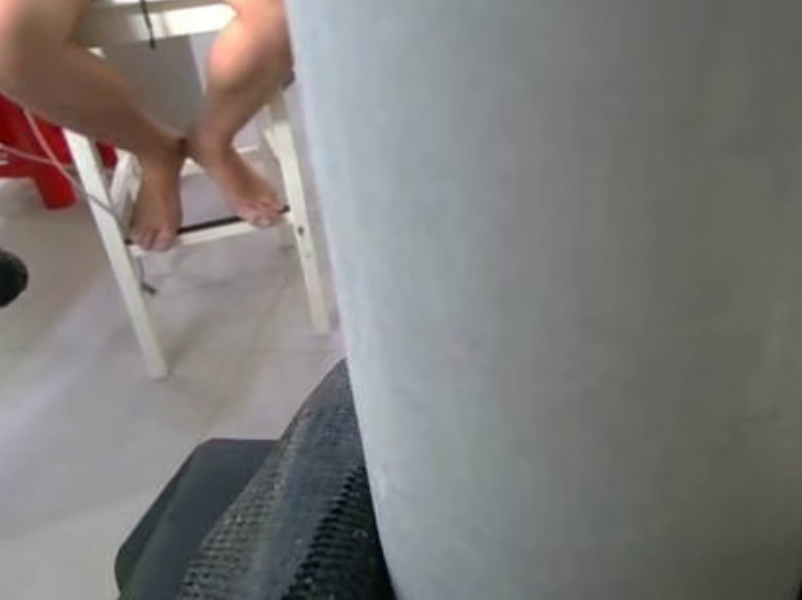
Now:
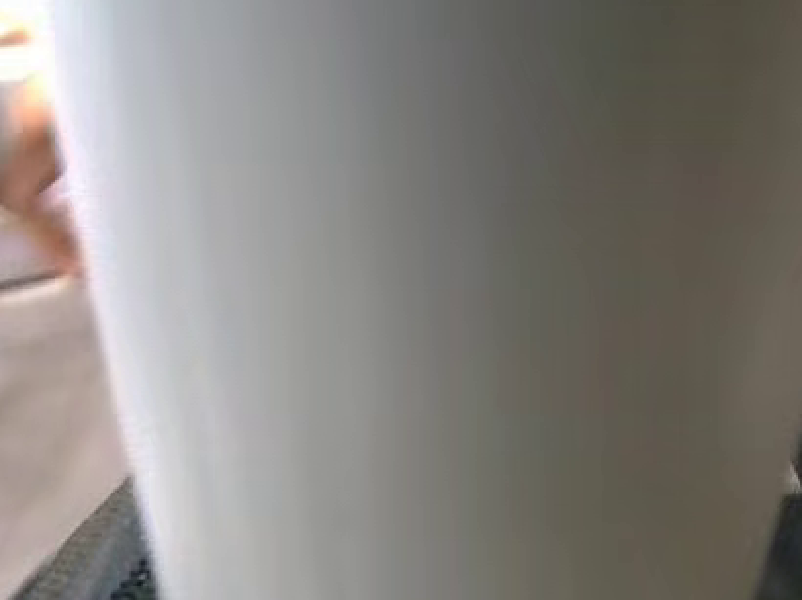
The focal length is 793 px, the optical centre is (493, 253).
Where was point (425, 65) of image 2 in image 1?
out of view
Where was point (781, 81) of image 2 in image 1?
out of view
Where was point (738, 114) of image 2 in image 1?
out of view
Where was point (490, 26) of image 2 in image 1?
out of view
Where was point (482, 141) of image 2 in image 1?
out of view
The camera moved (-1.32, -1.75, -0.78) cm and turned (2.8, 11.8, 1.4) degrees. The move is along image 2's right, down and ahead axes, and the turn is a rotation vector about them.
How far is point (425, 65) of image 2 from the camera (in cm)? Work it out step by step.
Match in image 1: out of view, so can't triangulate
Depth by eye ≈ 3.7 cm
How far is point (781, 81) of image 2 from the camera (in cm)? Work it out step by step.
Match in image 1: out of view, so can't triangulate
Depth by eye ≈ 4.1 cm
